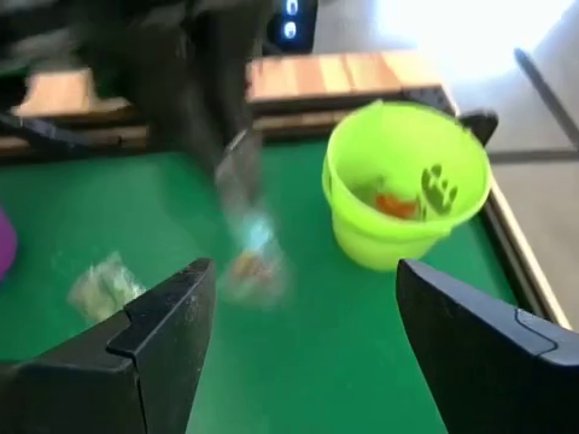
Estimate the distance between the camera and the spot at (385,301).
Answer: 40.5 centimetres.
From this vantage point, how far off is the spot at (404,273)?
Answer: 10.3 centimetres.
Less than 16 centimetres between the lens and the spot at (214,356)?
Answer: No.
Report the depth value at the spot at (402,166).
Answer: 45.1 centimetres.
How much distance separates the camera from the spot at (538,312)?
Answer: 38.6 centimetres.
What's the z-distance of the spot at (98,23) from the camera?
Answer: 12.6 centimetres.
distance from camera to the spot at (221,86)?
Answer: 15.0 centimetres.
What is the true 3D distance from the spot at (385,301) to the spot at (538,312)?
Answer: 14.7 centimetres.
